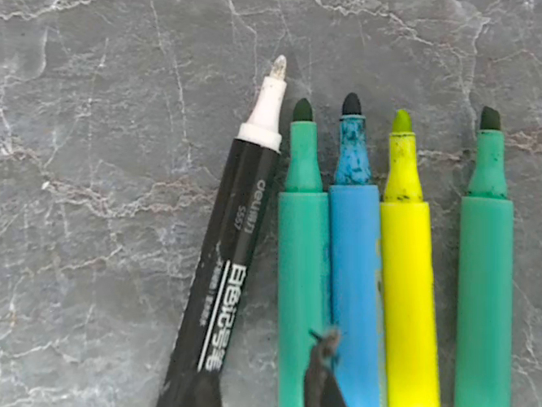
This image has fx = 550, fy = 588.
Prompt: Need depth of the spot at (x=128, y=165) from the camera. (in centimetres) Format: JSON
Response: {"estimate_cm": 16.6}

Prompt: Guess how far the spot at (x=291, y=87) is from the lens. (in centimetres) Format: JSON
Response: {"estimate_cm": 17.1}

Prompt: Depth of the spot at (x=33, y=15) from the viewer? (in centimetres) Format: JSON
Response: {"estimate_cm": 16.1}

